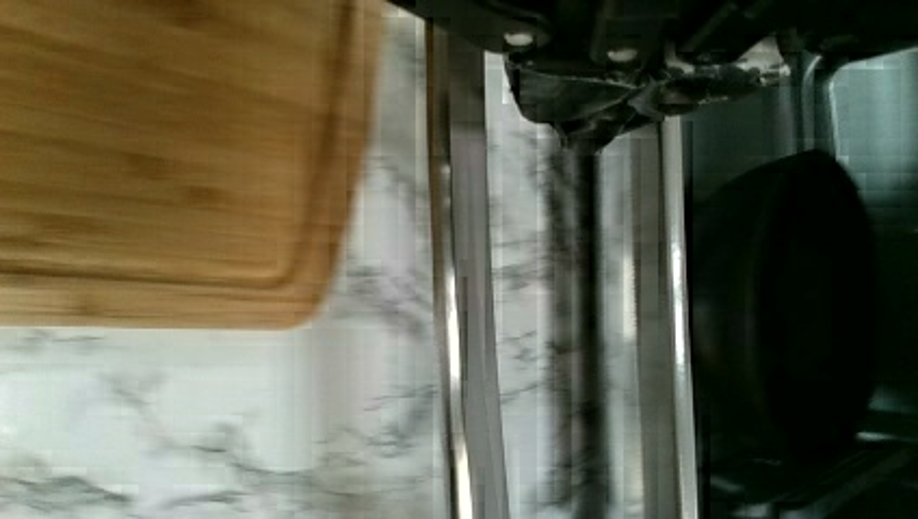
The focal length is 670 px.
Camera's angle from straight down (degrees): 40
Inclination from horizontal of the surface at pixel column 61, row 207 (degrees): 2
